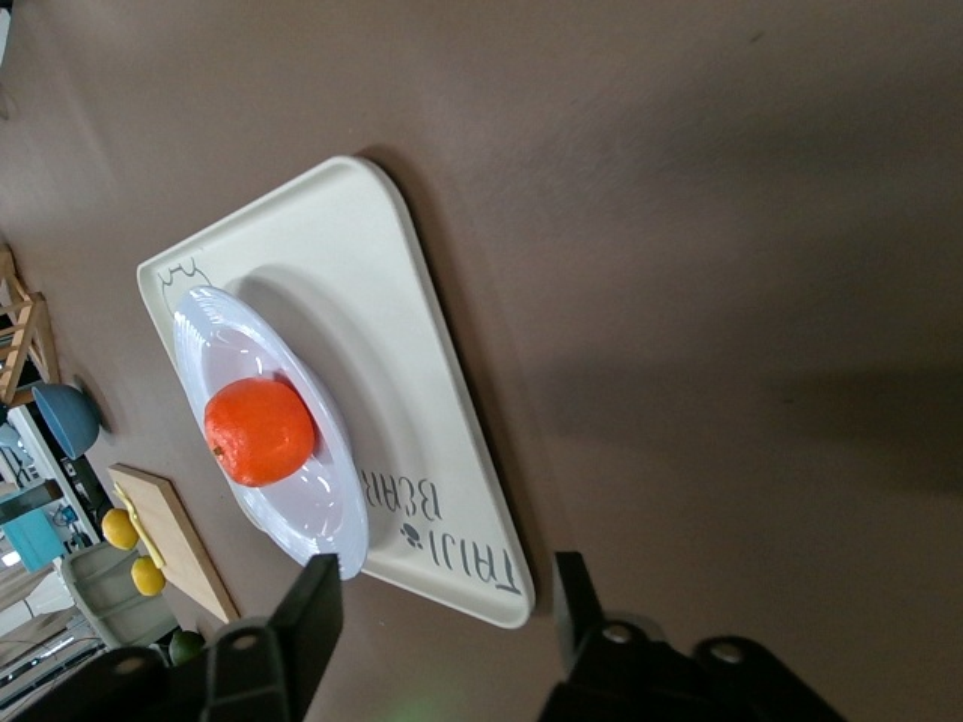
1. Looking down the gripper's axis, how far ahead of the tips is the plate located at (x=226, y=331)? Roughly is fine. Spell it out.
ten inches
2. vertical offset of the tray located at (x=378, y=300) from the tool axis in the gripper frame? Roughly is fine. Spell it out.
up: three inches
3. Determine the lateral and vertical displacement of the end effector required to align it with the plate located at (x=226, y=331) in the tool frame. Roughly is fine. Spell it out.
left: seven inches, up: two inches
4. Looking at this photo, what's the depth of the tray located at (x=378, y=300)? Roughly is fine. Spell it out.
twelve inches
